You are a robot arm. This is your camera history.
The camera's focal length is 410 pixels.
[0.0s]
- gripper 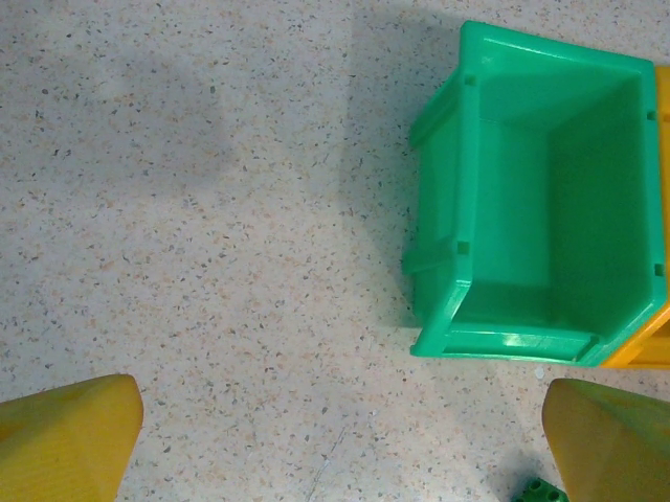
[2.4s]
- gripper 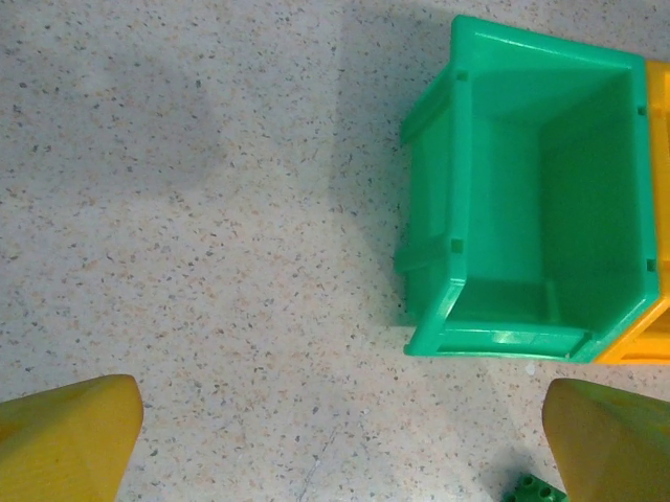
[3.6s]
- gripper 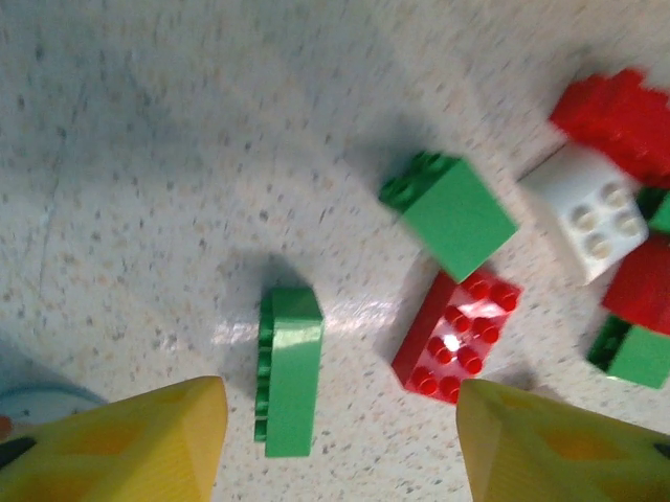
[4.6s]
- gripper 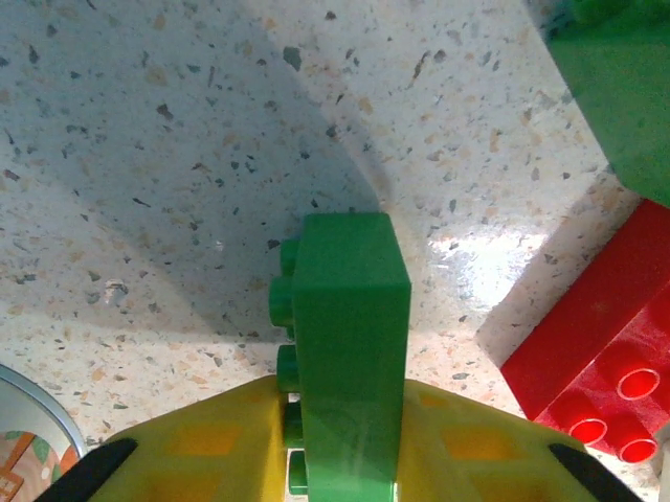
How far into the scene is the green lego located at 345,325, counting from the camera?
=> about 69 millimetres
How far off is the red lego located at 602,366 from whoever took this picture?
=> about 90 millimetres
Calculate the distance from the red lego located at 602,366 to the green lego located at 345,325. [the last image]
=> about 63 millimetres
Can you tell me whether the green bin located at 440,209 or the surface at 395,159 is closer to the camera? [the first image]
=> the green bin located at 440,209
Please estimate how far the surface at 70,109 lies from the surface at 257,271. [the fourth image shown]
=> about 51 millimetres
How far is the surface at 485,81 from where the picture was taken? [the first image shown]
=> about 249 millimetres
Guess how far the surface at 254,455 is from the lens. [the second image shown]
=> about 234 millimetres
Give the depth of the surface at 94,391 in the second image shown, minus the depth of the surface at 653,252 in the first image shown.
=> -136 millimetres
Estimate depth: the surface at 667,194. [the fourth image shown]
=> about 78 millimetres
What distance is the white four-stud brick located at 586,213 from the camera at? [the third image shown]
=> about 172 millimetres
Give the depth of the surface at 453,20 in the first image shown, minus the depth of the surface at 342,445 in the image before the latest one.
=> 101 millimetres
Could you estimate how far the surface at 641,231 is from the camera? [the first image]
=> about 221 millimetres
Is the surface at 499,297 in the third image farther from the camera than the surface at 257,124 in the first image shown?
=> no
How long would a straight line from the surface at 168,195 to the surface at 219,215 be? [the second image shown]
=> about 33 millimetres
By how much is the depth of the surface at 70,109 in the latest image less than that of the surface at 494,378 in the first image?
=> 191 millimetres
